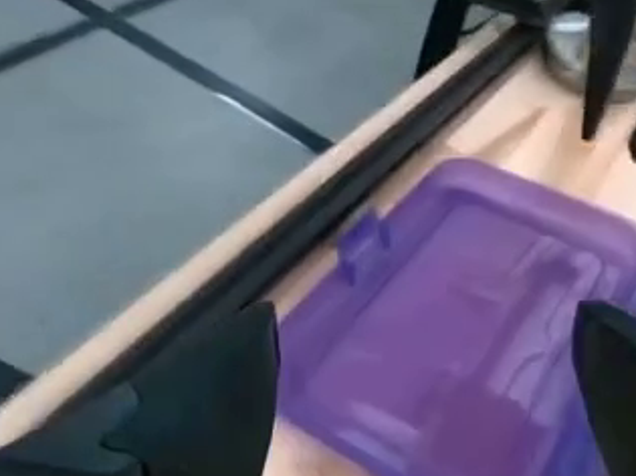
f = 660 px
the spot at pixel (534,390) z-depth (meters) ... 0.323
the spot at pixel (261,470) vs the spot at pixel (144,448) depth delta (meters) ... 0.034
nearer the camera, the spot at pixel (400,71) or the spot at pixel (146,158) ... spot at pixel (146,158)
sensor-to-spot at pixel (172,230) distance (meters) ... 1.495
the spot at pixel (530,204) distance from lens (meters) ... 0.397
